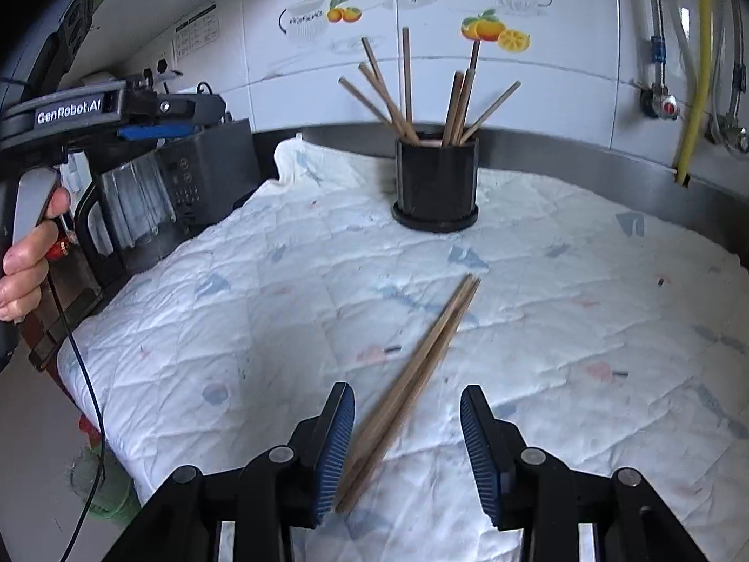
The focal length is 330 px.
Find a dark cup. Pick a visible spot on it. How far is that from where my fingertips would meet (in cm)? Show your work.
Where the fingertips would meet: at (408, 395), depth ≈ 12.9 cm
Dark cup: at (437, 180), depth ≈ 36.7 cm
Ahead = object depth - fingertip depth = 36.7 - 12.9 = 23.8 cm
Right of the fingertips ≈ 3.6 cm
Down from the fingertips ≈ -18.0 cm
Distance = √(ahead² + right² + down²) = √(23.8² + 3.6² + (-18.0)²) = 30.1 cm
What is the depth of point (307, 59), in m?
0.455
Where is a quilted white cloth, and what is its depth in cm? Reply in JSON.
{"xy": [612, 331], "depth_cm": 25.5}
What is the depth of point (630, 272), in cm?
32.6
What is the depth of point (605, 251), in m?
0.362
